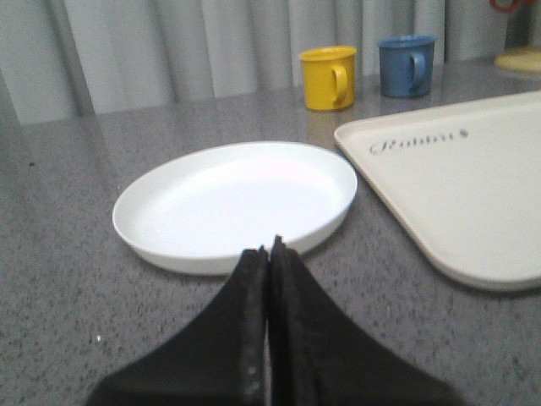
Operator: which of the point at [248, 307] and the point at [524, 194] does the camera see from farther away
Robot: the point at [524, 194]
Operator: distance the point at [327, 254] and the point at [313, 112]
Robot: 32.5 cm
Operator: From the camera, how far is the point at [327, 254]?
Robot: 26.1 cm
